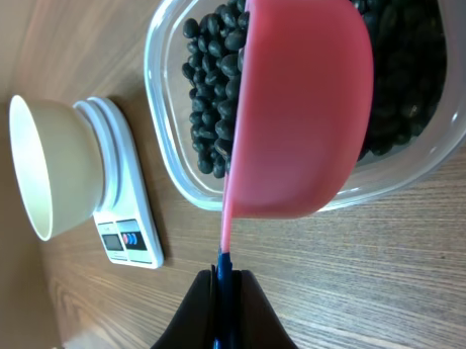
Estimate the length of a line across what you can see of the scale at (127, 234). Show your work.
Real size: about 21.1 cm
Edges: (93, 97), (135, 265)
Size in the image = sqrt((135 - 93)^2 + (265 - 97)^2) = 173 px
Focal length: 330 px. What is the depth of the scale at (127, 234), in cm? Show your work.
Distance from the camera = focal length * real size / size in the image = 330 * 21.1 / 173 = 40.2 cm
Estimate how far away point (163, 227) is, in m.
0.37
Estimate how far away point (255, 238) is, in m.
0.26
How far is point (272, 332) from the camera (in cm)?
6.1
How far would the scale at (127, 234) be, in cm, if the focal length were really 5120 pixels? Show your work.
Distance from the camera = focal length * real size / size in the image = 5120 * 21.1 / 173 = 624.5 cm
